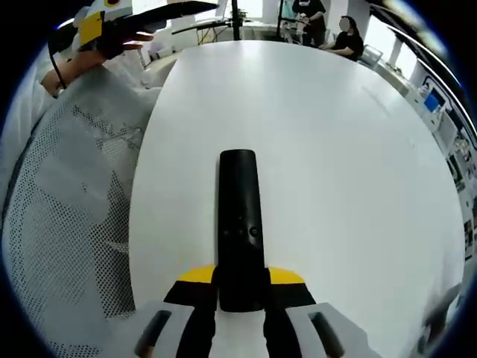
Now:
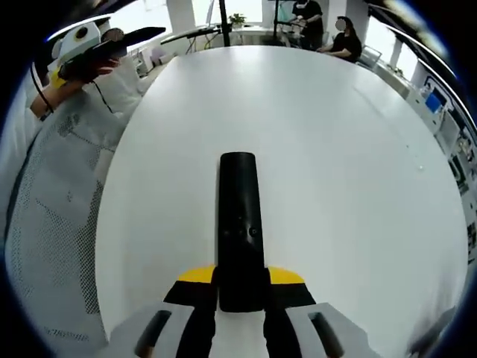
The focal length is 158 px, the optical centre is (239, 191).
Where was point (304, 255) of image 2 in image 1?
[360, 231]
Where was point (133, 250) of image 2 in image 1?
[192, 247]
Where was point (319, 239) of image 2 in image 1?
[368, 218]
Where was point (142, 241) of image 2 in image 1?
[206, 234]
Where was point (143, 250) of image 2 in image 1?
[208, 244]
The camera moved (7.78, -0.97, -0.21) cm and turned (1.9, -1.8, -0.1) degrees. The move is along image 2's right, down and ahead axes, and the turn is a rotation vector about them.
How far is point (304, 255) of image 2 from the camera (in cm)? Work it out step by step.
Same point in image 1: (360, 231)
Lens distortion: too large to triangulate
Depth by eye ≈ 12.9 cm
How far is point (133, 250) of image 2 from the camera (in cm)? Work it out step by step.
Same point in image 1: (192, 247)
Lens distortion: too large to triangulate
Depth by eye ≈ 13.5 cm
